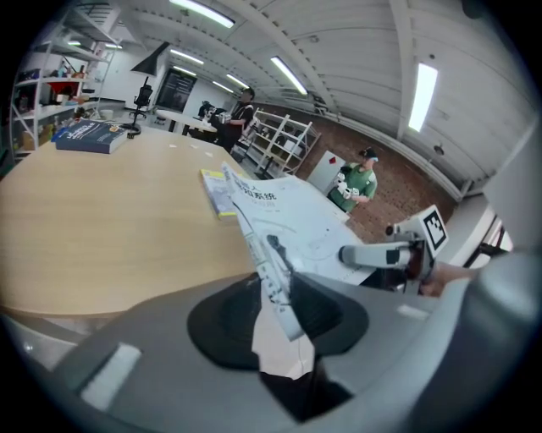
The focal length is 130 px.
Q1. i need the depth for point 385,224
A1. Its depth is about 239.2 centimeters.

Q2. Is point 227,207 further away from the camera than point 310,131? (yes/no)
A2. No

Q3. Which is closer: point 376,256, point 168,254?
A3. Point 376,256, by the look of it.

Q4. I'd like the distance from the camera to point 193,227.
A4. I'd say 25.2 centimeters.

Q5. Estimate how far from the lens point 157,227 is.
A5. Its depth is about 20.0 centimeters.

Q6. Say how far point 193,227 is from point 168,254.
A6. They're about 8.1 centimeters apart.

